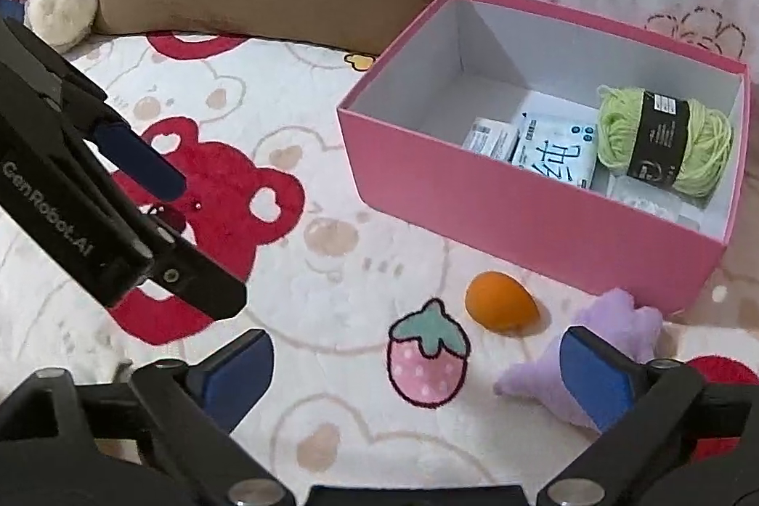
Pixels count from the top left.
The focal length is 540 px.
Of the orange egg-shaped sponge and the purple plush toy, how many sit further left in the photo than the purple plush toy: none or one?
A) none
B) one
Answer:
B
Someone told to hand over the right one of the orange egg-shaped sponge and the purple plush toy, as seen in this photo, gives the orange egg-shaped sponge. Was that wrong?
A) yes
B) no
Answer:
A
